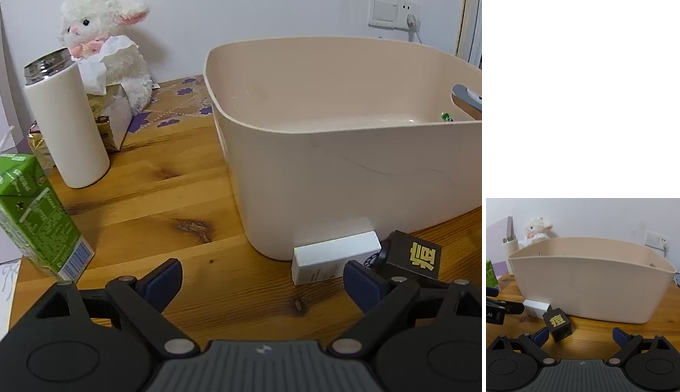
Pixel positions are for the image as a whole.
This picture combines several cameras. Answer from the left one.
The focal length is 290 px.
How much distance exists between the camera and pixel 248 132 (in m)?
0.130

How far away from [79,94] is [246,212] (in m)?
0.223

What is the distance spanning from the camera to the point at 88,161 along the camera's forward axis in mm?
294

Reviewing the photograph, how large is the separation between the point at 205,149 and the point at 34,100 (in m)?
0.209

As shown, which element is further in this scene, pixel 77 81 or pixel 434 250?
pixel 77 81

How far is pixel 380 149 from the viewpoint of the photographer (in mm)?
130

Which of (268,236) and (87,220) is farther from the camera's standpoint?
(87,220)

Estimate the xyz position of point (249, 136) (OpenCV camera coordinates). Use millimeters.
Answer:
(4, -28, 132)

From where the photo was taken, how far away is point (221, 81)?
275 millimetres

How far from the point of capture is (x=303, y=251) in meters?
0.182

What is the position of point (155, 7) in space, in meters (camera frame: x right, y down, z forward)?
(-0.169, -0.351, 0.436)

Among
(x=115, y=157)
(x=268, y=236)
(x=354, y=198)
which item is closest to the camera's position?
(x=354, y=198)

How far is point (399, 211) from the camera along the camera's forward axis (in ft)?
0.574

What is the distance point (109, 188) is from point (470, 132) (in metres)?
0.338

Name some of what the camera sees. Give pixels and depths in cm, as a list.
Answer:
- wall socket (394,9): 52.6 cm
- green drink carton (30,212): 16.1 cm
- white plush lamb (106,41): 35.8 cm
- small white box (335,257): 17.6 cm
- tissue box (110,117): 33.4 cm
- beige plastic bin (359,159): 13.5 cm

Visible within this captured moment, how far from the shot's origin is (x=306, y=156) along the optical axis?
131 millimetres

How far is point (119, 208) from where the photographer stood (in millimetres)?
274

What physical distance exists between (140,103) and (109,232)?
0.261 m
